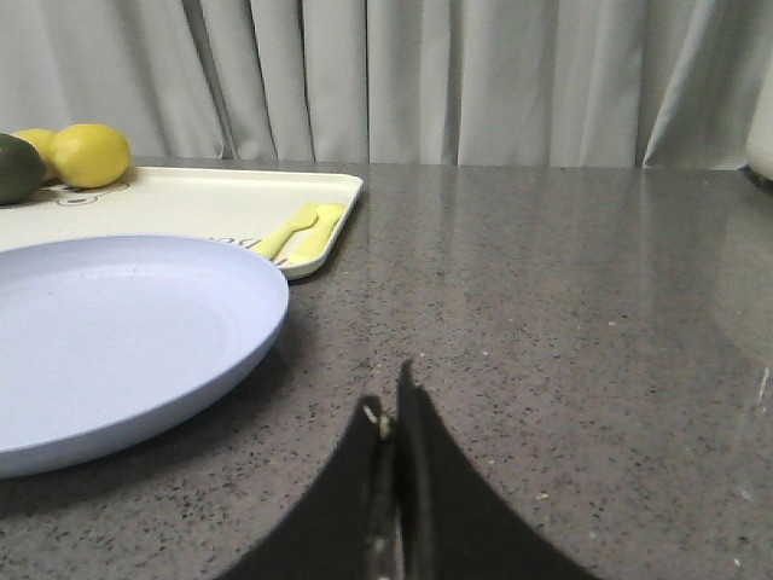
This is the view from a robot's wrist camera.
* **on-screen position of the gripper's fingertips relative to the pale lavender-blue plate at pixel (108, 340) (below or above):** below
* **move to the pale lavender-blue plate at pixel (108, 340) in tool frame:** 15.6 cm to the left / 7.9 cm down / 19.9 cm forward
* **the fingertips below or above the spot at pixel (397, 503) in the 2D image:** above
